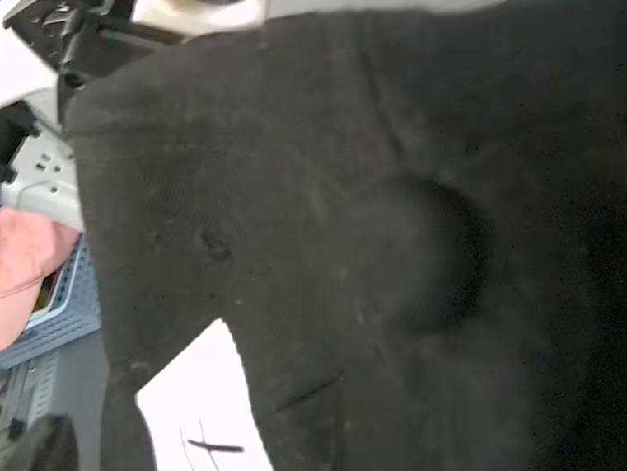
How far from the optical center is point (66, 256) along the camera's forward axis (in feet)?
2.769

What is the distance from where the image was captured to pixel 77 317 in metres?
0.835

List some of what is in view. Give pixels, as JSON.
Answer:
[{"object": "cap", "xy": [428, 292]}]

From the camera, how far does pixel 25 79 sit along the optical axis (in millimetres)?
336

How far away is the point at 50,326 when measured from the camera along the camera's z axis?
842 mm

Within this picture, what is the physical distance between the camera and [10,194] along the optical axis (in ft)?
1.405
